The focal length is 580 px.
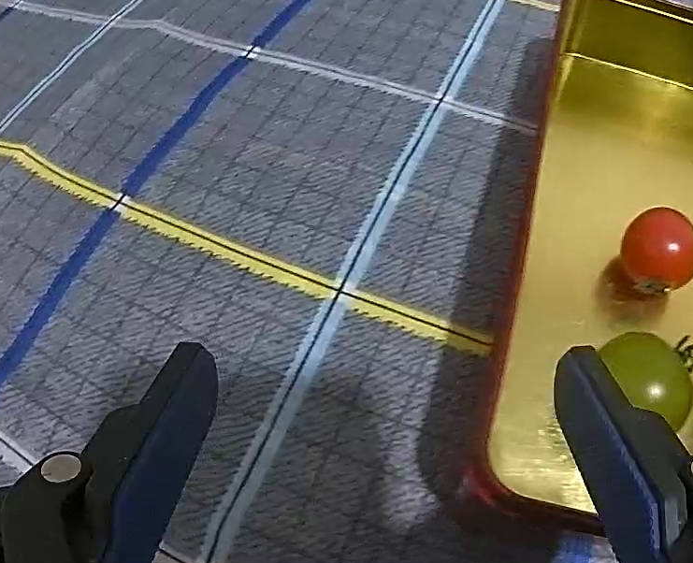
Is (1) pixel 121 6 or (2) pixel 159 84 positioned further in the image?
(1) pixel 121 6

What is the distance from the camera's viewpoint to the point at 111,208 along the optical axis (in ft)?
0.749

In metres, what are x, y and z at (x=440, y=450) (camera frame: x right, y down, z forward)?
(0.029, 0.054, 0.175)

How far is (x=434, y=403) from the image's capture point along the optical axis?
0.182 metres

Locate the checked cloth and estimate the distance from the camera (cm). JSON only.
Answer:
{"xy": [213, 90], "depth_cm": 26.3}

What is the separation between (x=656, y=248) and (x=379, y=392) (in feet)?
0.350

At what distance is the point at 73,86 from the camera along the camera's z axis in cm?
27.1

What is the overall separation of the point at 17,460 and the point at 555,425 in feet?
0.600

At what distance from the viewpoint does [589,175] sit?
0.739 ft

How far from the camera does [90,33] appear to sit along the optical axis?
0.297 m

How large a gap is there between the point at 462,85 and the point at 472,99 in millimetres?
10

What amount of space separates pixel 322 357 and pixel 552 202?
0.110 m

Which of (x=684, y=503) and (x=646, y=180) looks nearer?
(x=684, y=503)

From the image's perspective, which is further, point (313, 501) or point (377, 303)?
point (377, 303)

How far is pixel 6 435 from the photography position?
177 mm

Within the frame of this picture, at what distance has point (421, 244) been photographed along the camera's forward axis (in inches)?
8.42

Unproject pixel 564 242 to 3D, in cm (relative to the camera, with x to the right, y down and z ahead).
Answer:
(8.4, -1.4, 21.0)

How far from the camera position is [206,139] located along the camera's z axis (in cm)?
24.6
